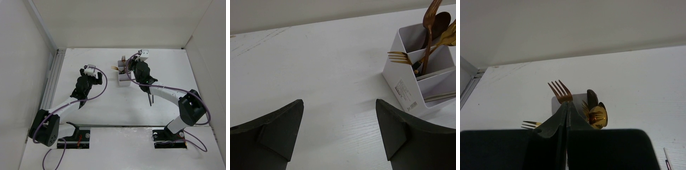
Measure the gap from the fingertips to the sticker located at (405, 95). Report lengths in centimeters. Roughly is fine.
~20 cm.
